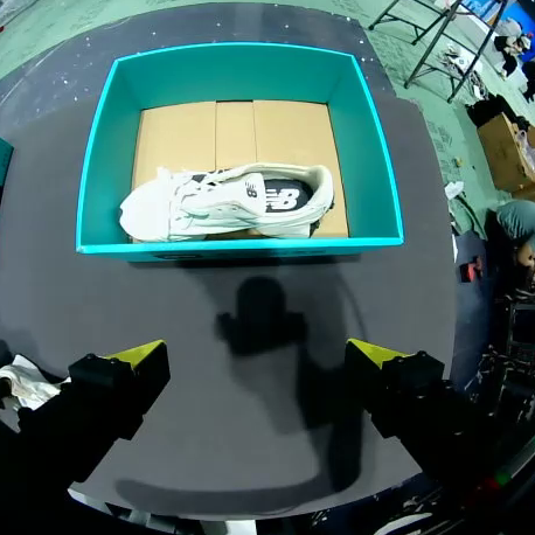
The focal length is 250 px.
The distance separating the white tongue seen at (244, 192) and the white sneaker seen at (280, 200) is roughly 0.067 m.
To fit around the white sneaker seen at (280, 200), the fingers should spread 0.072 m.
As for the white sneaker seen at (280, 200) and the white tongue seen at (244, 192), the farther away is the white sneaker.
